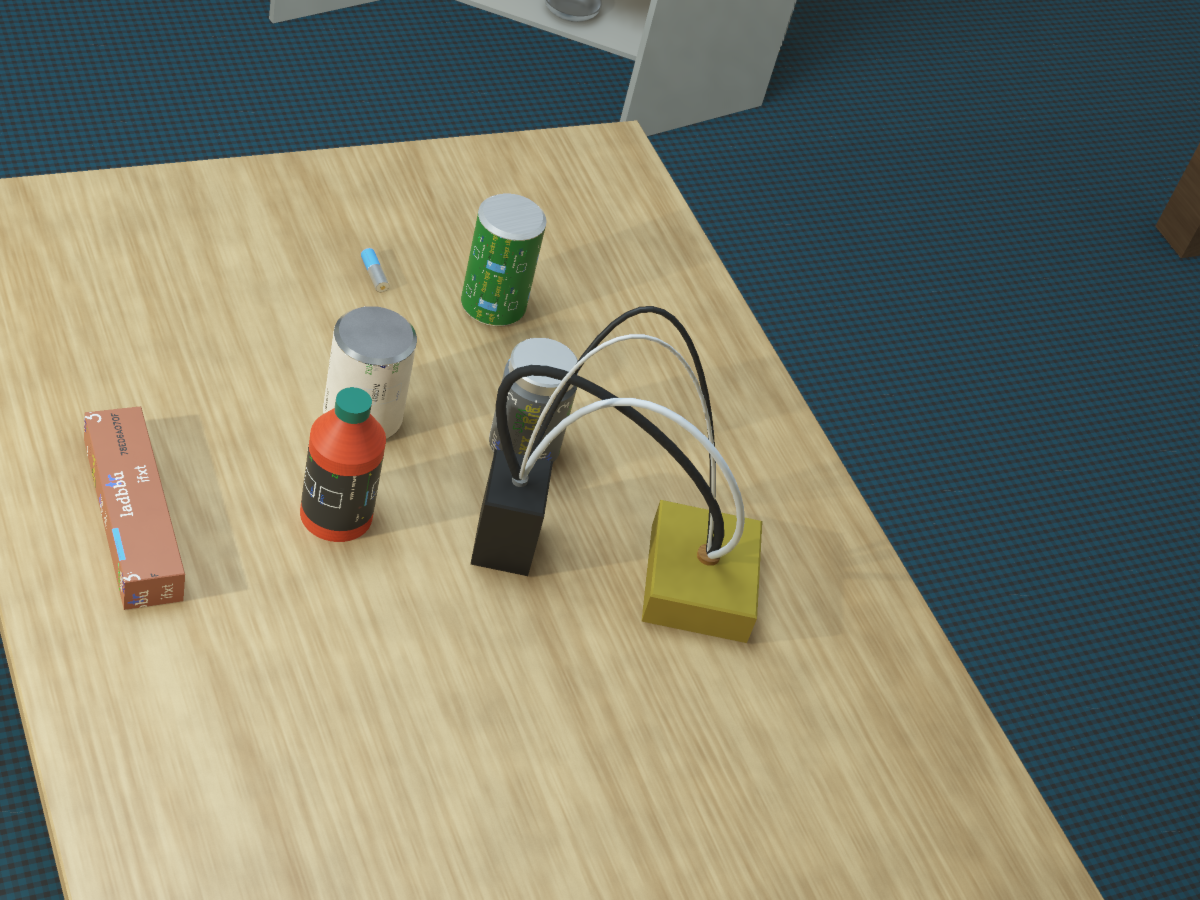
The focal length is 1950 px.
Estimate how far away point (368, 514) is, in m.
1.697
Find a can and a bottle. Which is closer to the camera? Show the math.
Can: pixel (503, 259), depth ≈ 185.7 cm
Bottle: pixel (343, 469), depth ≈ 163.3 cm
Depths: 163.3 < 185.7
Closer to the camera: bottle
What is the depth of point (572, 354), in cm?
175.3
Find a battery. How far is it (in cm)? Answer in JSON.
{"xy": [374, 270], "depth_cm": 192.6}
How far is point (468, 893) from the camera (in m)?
1.494
